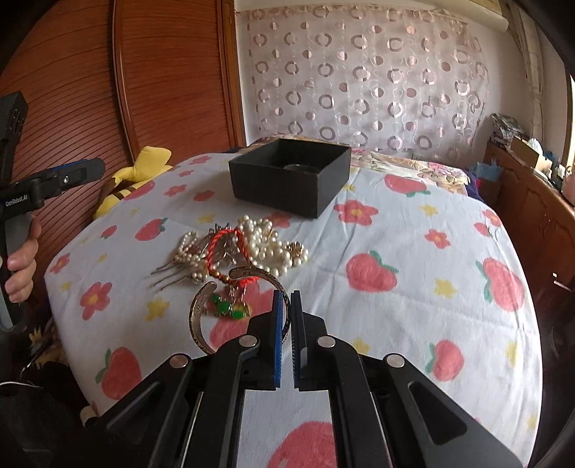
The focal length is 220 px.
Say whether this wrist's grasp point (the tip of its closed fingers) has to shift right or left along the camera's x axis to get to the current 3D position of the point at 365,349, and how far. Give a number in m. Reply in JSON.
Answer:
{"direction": "right", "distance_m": 0.055}

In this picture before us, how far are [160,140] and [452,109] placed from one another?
2188 millimetres

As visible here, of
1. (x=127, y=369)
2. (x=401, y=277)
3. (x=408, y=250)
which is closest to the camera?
(x=127, y=369)

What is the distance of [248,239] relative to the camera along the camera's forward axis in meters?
0.207

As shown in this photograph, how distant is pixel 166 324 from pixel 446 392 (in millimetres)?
225

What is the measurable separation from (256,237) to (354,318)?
115mm

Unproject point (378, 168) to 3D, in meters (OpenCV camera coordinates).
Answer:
(0.490, -0.394, 1.054)

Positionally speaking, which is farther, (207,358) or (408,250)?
(408,250)

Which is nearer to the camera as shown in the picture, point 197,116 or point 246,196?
point 246,196

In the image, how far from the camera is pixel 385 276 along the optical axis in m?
0.186

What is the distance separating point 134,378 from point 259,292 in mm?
132

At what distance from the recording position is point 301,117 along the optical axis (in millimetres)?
1937

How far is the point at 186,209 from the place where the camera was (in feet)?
0.981

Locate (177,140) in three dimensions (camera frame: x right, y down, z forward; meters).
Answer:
(-0.544, -0.510, 0.930)

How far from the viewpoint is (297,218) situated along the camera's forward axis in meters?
0.262

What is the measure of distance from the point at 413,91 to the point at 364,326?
2087 millimetres

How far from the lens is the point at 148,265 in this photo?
0.213 meters

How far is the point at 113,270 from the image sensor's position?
8.19 inches

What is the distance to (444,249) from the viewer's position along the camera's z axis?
20.5cm

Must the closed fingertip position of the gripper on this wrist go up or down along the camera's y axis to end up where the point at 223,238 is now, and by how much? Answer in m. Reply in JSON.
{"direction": "up", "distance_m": 0.041}

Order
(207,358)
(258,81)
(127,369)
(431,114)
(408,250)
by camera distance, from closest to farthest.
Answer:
1. (207,358)
2. (127,369)
3. (408,250)
4. (431,114)
5. (258,81)

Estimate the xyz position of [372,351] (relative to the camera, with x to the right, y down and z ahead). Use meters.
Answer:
(0.061, 0.077, 0.134)

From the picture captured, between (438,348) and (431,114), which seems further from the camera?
(431,114)

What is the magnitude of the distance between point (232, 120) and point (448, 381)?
1.532 meters

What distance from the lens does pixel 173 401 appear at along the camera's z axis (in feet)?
0.155

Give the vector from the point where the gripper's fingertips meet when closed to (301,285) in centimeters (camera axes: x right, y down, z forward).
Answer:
(1.2, 0.0, 5.7)

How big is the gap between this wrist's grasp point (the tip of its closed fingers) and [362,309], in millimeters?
69
